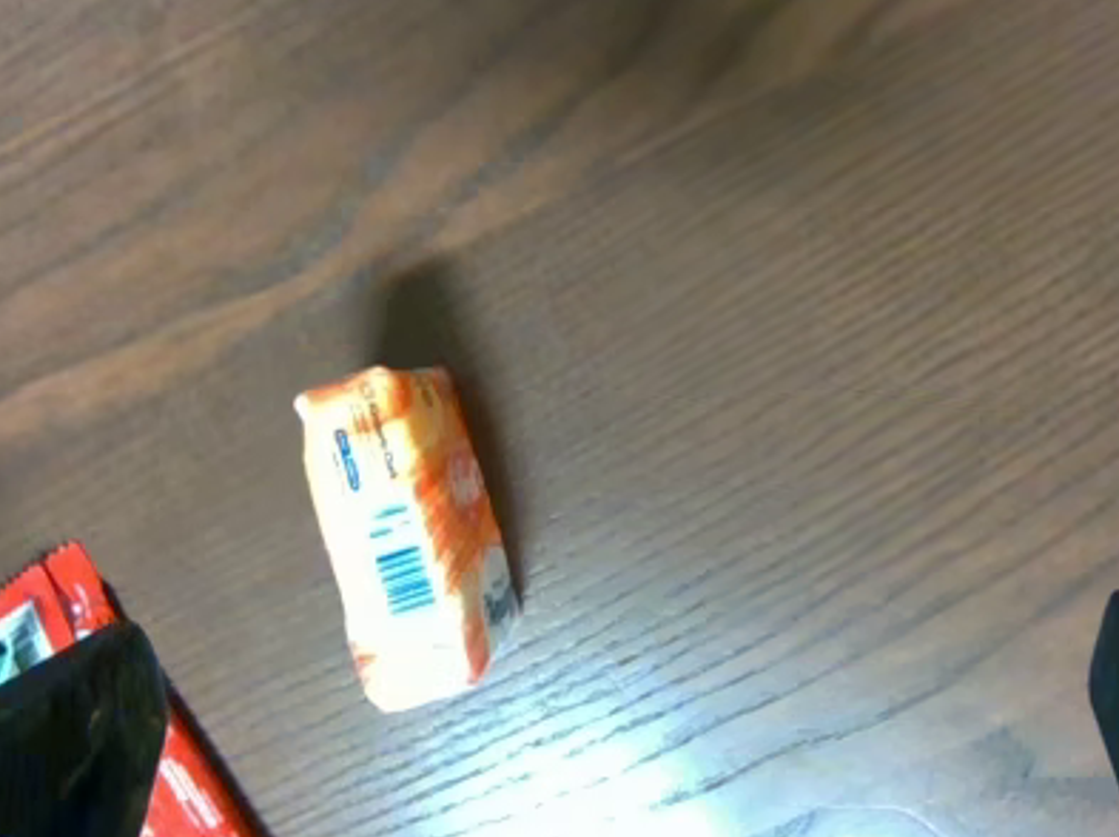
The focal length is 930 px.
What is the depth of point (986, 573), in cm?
24.5
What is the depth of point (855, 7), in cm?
25.2
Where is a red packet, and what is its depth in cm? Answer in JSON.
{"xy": [49, 607], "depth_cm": 26.6}
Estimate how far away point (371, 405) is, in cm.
20.6
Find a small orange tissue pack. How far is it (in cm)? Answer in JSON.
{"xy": [408, 528], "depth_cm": 20.5}
